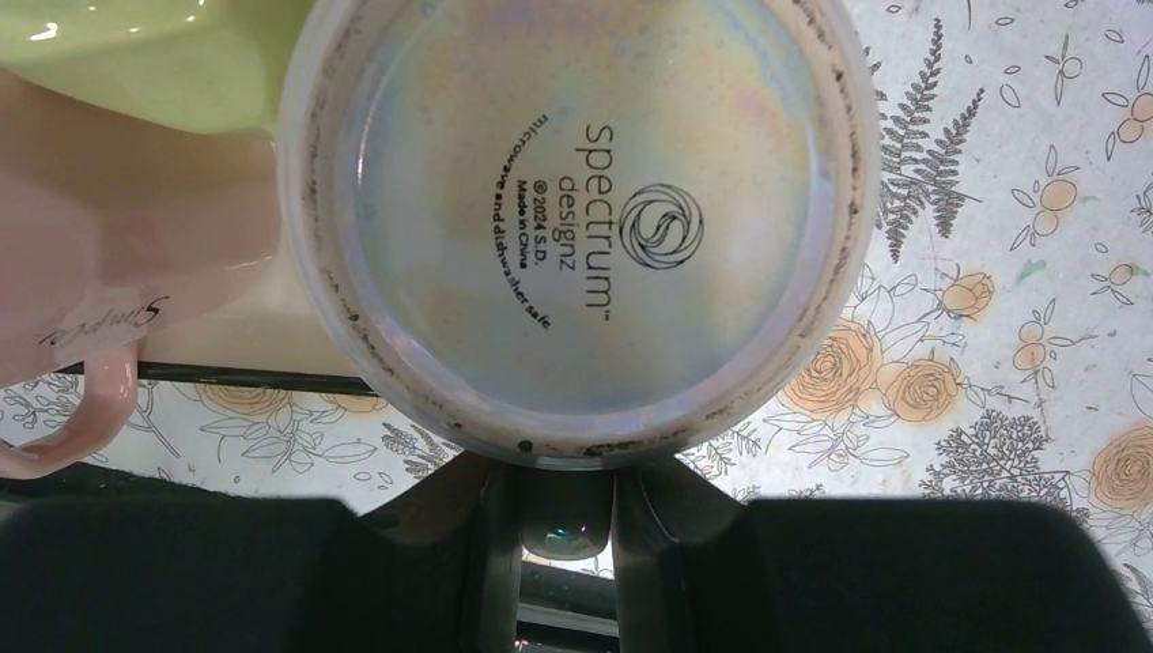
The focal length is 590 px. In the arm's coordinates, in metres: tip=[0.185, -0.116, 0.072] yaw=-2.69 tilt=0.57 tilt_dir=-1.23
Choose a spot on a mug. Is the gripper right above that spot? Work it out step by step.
Mug: at (142, 214)
Where the gripper would land: (570, 406)
Offset right in the picture: about -0.091 m
Offset up in the picture: about 0.050 m
Picture right, in the arm's axes = (cos(yaw), sin(yaw)) = (cos(-2.69), sin(-2.69)) = (-0.900, -0.436)
Picture up, in the arm's axes = (-sin(yaw), cos(yaw)) = (0.436, -0.900)
Move = offset right * picture right + offset up * picture up = -0.091 * (-0.900, -0.436) + 0.050 * (0.436, -0.900) = (0.104, -0.005) m
Goal = tip + move = (0.185, -0.116) + (0.104, -0.005) = (0.289, -0.121) m
Length of the move = sqrt(0.104^2 + (-0.005)^2) = 0.104 m
Lined up (within 0.02 m)? 0.104 >= 0.02, so no
